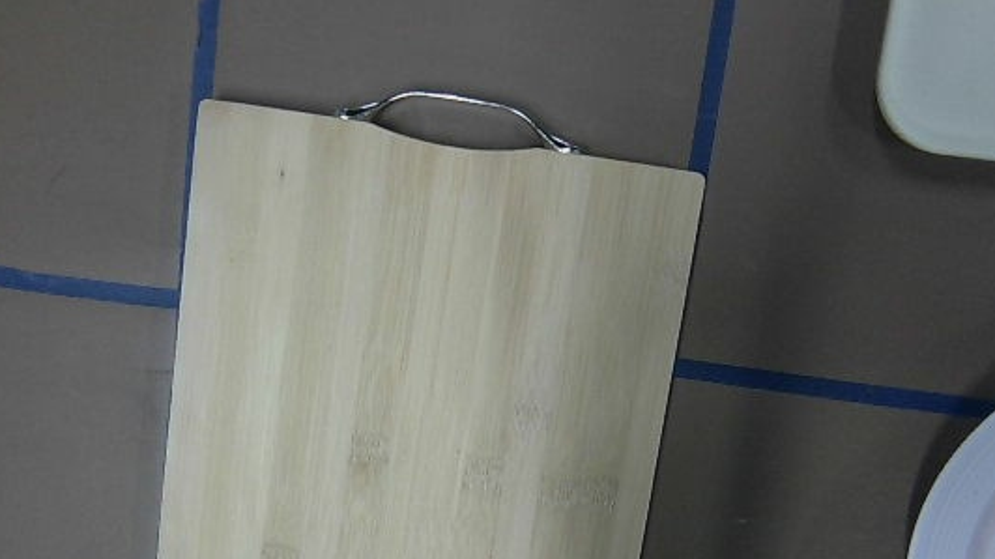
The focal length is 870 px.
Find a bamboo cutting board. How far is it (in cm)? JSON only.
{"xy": [429, 331], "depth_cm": 41.6}
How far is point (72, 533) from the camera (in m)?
0.450
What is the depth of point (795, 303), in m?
0.420
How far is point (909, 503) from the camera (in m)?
0.434
